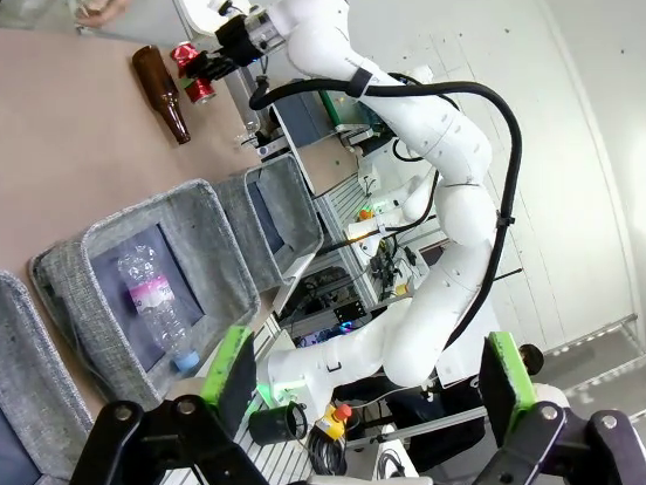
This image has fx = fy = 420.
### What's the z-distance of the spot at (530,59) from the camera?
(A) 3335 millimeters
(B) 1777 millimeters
A

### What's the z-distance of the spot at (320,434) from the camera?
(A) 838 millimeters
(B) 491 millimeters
A

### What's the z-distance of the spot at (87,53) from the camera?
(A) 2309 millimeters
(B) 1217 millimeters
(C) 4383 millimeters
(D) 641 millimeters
D

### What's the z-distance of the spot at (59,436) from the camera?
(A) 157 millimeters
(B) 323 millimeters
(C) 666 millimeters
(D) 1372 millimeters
B

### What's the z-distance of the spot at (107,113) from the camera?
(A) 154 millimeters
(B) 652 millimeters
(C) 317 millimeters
B

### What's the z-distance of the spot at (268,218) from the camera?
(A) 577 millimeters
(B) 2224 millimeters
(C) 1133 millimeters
C

